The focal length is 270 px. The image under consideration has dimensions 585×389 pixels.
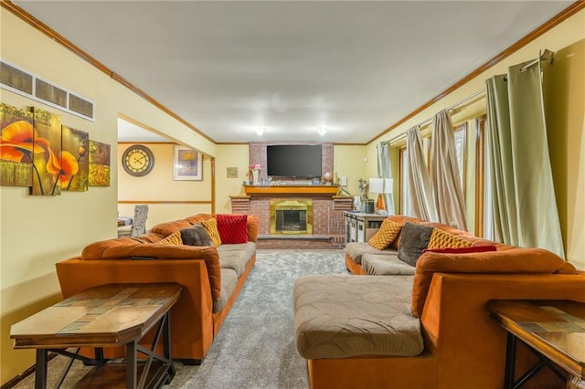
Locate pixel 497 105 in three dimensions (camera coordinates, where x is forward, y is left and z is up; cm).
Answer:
(210, -161, 70)

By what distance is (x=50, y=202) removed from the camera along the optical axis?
1948 mm

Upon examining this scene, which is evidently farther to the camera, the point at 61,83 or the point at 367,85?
the point at 367,85

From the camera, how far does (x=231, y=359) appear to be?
6.37 ft

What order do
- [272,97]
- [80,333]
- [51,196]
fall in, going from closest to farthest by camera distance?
[80,333]
[51,196]
[272,97]

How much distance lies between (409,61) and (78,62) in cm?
280

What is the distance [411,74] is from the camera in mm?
2617

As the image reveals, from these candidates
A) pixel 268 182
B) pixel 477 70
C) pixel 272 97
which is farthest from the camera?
pixel 268 182

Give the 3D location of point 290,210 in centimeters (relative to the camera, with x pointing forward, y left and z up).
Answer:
(632, 5, -38)

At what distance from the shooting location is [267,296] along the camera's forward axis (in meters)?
3.10

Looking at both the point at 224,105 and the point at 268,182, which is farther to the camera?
the point at 268,182

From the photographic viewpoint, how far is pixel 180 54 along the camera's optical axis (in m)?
2.24

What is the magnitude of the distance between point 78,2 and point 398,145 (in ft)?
15.3

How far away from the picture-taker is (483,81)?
248cm

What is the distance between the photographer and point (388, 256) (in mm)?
3180

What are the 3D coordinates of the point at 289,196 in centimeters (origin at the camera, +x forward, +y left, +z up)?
(623, 7, -5)

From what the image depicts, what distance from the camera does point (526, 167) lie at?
1.91 meters

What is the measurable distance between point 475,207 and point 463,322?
74.5 inches

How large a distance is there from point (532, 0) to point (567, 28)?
387 mm

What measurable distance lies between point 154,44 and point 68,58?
0.69 metres

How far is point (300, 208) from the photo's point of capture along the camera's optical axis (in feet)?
20.7

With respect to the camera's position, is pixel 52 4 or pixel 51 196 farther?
pixel 51 196

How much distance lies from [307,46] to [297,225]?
15.2ft
